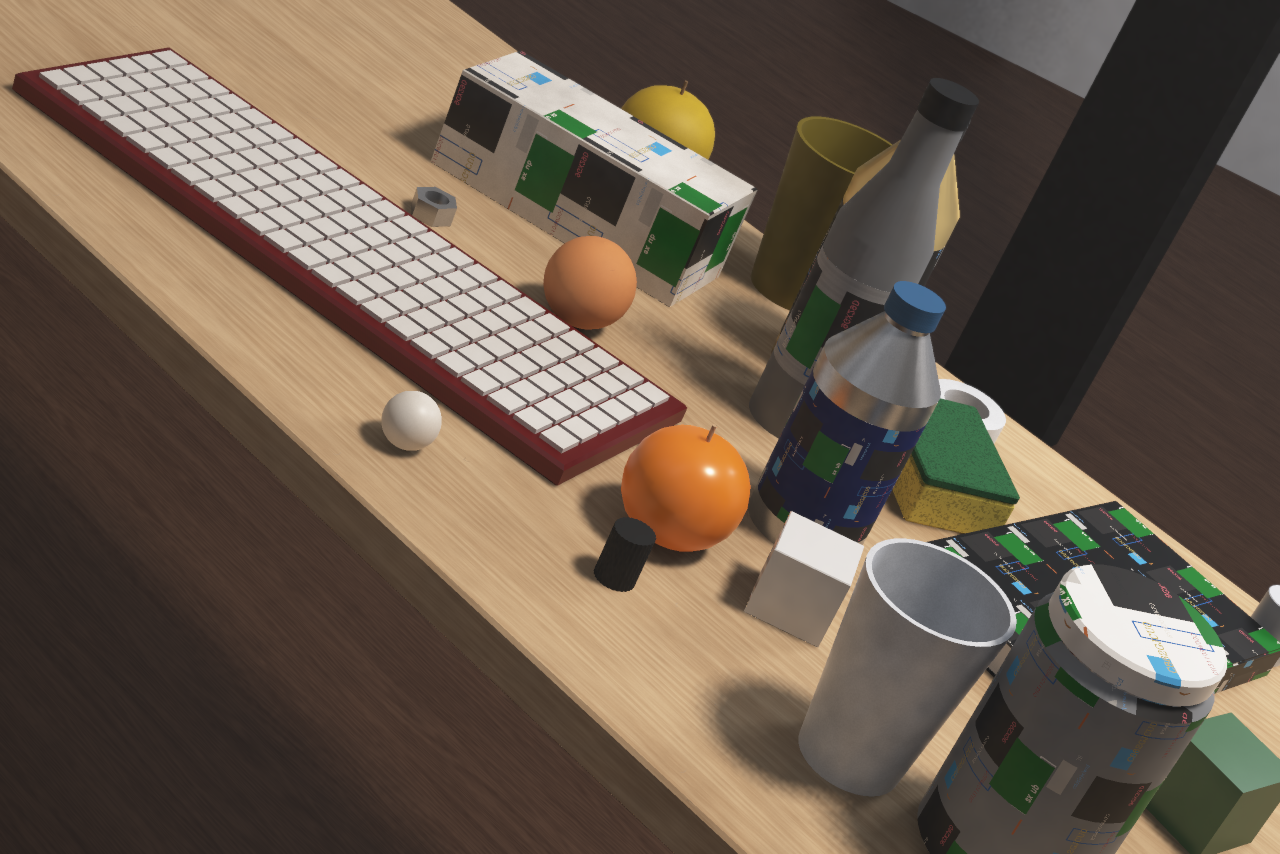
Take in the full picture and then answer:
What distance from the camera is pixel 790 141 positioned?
358.9 centimetres

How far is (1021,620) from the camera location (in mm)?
1137

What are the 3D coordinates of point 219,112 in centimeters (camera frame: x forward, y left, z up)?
(129.9, 26.2, 19.6)

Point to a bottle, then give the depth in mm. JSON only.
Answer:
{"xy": [855, 421], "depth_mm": 1105}

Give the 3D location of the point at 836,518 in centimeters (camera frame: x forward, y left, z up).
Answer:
(113.6, -10.7, -5.0)

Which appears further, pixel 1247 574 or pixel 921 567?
pixel 1247 574

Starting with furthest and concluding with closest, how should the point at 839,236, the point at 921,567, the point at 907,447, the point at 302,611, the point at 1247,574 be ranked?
1. the point at 1247,574
2. the point at 302,611
3. the point at 839,236
4. the point at 907,447
5. the point at 921,567

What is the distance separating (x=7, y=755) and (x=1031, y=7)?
10.320ft

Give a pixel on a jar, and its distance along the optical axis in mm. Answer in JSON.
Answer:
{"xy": [1077, 721], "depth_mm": 901}

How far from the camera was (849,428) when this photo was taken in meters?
1.108

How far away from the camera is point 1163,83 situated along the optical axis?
2709 mm

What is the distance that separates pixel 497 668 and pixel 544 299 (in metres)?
0.344

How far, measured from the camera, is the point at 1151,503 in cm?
295.3

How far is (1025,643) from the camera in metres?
0.926

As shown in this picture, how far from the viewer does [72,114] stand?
4.061ft

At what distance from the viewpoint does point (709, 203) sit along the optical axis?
1.320 metres

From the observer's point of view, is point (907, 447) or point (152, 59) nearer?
point (907, 447)

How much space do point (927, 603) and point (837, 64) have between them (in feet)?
10.203

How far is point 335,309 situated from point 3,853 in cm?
74.6
